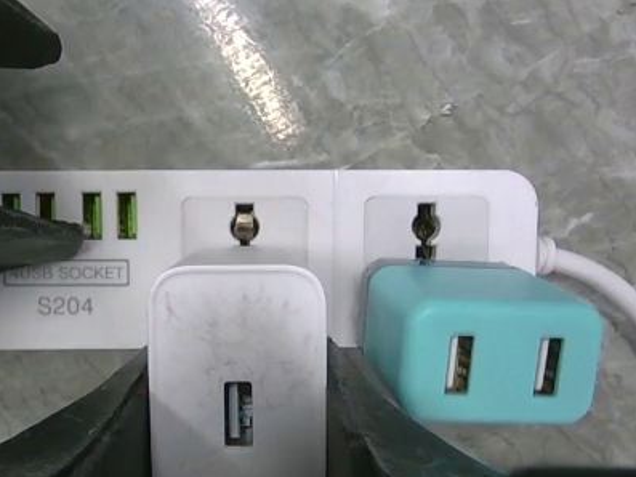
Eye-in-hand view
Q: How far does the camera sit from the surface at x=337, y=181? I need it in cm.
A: 17.2 cm
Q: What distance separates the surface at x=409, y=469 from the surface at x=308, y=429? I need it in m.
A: 0.039 m
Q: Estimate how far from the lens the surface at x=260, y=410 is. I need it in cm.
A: 11.0 cm
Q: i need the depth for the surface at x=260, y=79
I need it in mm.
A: 200 mm
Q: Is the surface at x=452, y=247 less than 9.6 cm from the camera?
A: no
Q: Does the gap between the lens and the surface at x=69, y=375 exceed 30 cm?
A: no
